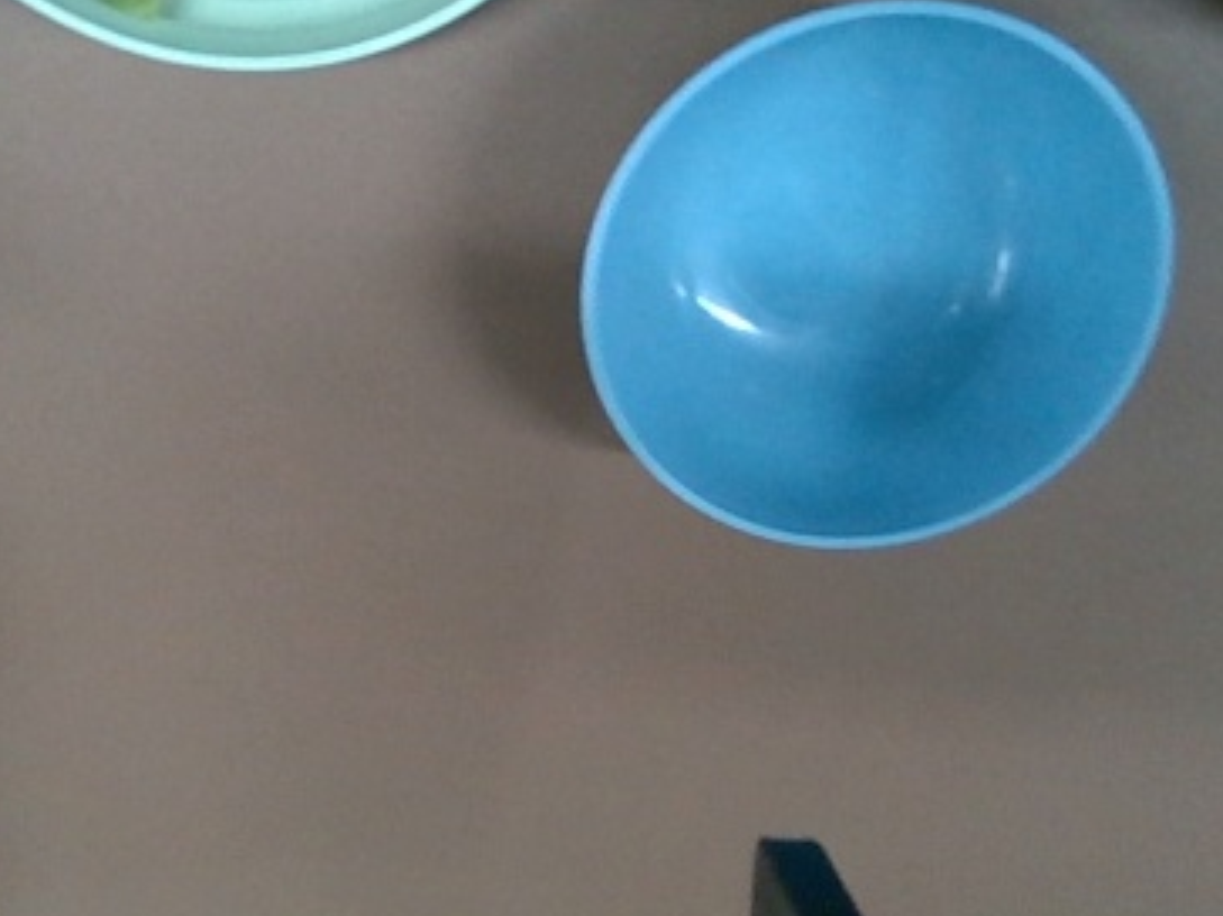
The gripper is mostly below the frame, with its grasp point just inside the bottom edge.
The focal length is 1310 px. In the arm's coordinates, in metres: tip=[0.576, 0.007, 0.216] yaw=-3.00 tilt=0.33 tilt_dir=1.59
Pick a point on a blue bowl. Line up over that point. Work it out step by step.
Blue bowl: at (881, 264)
Going straight down, the gripper lands at: (443, 310)
Gap right in the image ≈ 0.118 m
Gap up in the image ≈ 0.017 m
Image right, in the arm's axes = (cos(yaw), sin(yaw)) = (cos(-3.00), sin(-3.00)) = (-0.990, -0.141)
Image up, in the arm's axes = (-sin(yaw), cos(yaw)) = (0.141, -0.990)
Move = gap right · image right + gap up · image up = 0.118 · (-0.990, -0.141) + 0.017 · (0.141, -0.990) = (-0.114, -0.033) m
Target = tip + move = (0.576, 0.007) + (-0.114, -0.033) = (0.462, -0.026) m
Distance to move = √((-0.114)² + (-0.033)²) = 0.119 m
Lined up already (within 0.02 m)? 0.119 ≥ 0.02, so no
